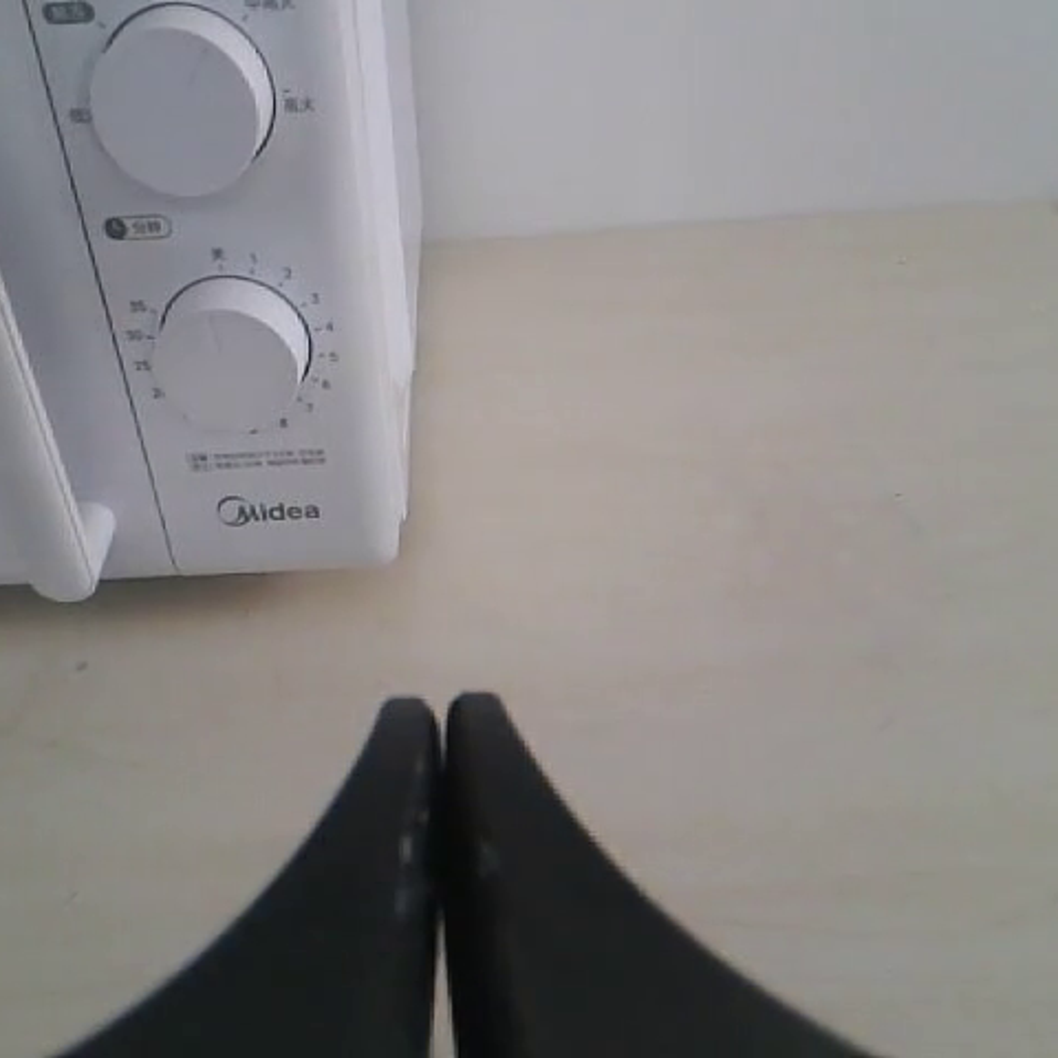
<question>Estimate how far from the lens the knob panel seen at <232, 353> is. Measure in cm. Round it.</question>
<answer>32 centimeters.</answer>
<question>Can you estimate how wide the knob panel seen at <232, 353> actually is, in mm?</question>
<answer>46 millimeters.</answer>
